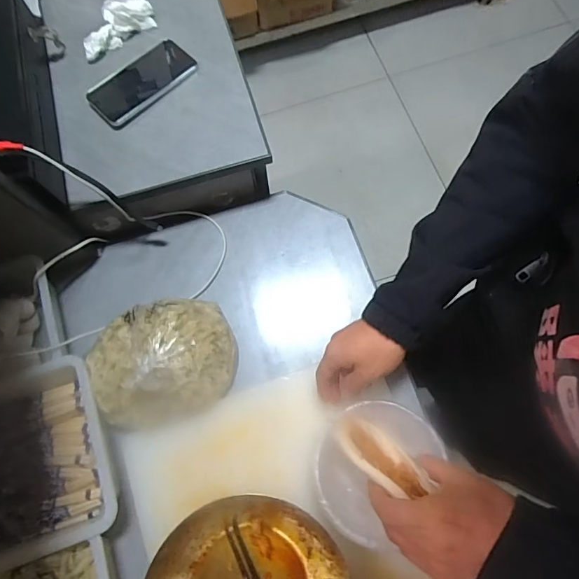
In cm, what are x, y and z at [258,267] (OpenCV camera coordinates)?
(-4.8, -3.4, 62.6)

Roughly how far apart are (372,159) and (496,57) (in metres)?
0.649

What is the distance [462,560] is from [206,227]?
1.663 feet

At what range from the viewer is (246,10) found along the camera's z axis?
1274mm

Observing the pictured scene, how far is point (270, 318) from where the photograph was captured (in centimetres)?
61.0

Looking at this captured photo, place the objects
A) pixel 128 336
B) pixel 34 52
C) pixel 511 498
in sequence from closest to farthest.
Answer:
1. pixel 511 498
2. pixel 128 336
3. pixel 34 52

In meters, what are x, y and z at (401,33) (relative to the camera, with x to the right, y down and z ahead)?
(0.433, -0.992, 1.570)

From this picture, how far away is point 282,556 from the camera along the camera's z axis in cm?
50.0

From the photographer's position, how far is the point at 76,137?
0.562 meters

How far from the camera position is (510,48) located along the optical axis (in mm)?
1596

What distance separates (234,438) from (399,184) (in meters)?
1.312

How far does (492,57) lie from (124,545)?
1.917 metres

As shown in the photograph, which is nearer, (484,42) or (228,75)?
(228,75)

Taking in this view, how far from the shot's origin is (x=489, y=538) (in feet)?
1.127

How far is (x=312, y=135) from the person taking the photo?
5.114 feet

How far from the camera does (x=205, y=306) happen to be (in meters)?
0.572

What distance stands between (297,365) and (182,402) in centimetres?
17.1

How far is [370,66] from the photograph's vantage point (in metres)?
1.610

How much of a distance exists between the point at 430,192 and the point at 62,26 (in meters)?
1.348

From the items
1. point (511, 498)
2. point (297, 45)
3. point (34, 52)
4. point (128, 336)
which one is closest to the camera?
point (511, 498)

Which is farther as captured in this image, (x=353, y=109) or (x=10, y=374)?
(x=353, y=109)

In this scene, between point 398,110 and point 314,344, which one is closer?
point 314,344

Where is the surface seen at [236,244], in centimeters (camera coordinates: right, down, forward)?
(-8.1, -7.0, 62.8)
